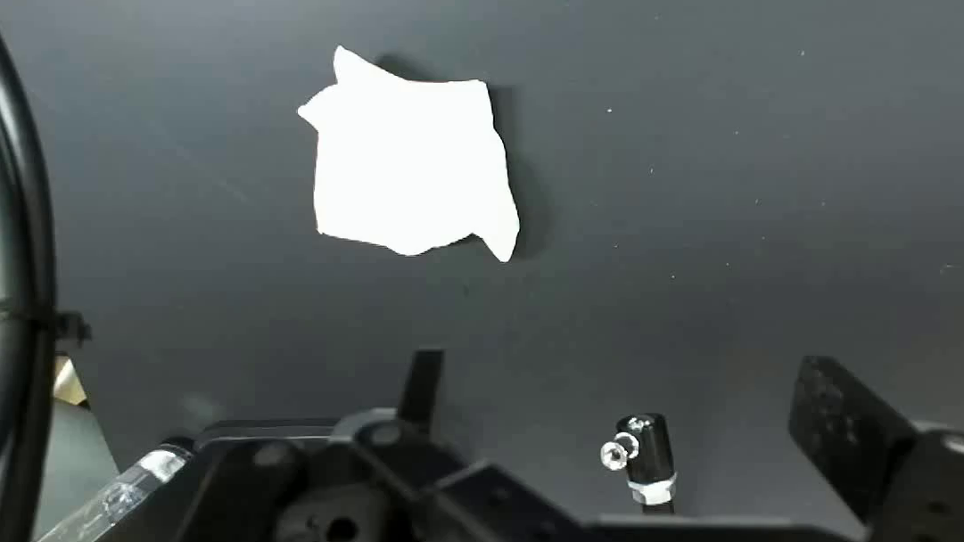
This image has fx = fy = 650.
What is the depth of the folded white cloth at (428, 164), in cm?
60.7
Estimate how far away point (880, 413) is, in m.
0.13
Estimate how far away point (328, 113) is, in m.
0.59
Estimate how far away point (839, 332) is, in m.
0.56
